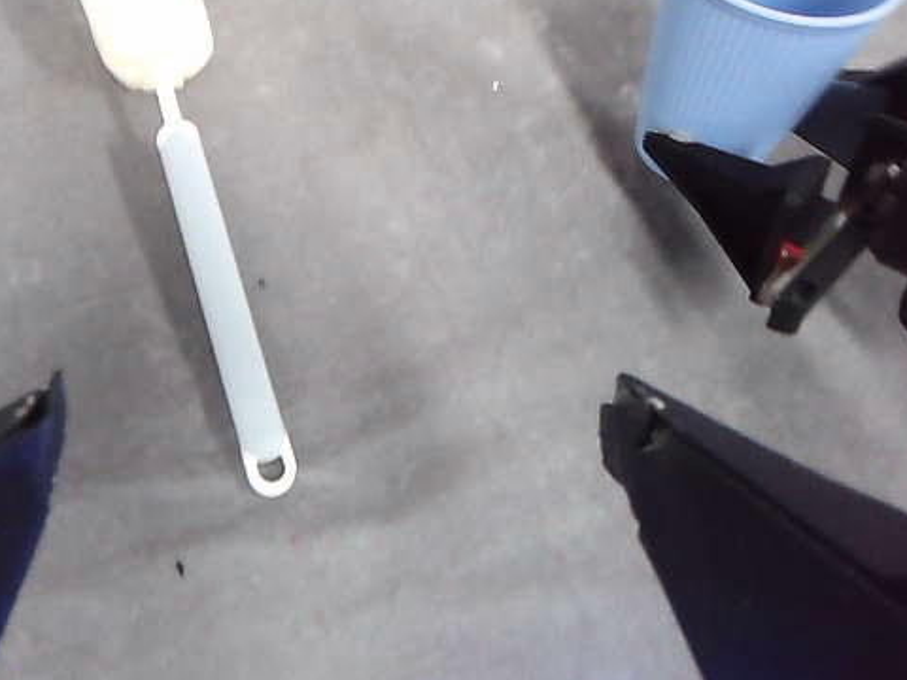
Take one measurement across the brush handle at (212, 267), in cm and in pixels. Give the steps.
Physical size ≈ 16.7 cm
Opposite edges: (171, 121), (278, 494)
Apparent size = √((278 - 171)² + (494 - 121)²) = 388 px
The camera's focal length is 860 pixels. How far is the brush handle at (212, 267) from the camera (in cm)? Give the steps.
Distance from the camera = focal length · physical size / apparent size = 860 · 16.7 / 388 = 37.0 cm
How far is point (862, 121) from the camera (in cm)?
33.7
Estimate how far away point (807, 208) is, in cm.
32.5
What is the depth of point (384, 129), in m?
0.43
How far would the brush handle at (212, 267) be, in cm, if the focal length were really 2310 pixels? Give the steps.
Distance from the camera = focal length · physical size / apparent size = 2310 · 16.7 / 388 = 99.4 cm
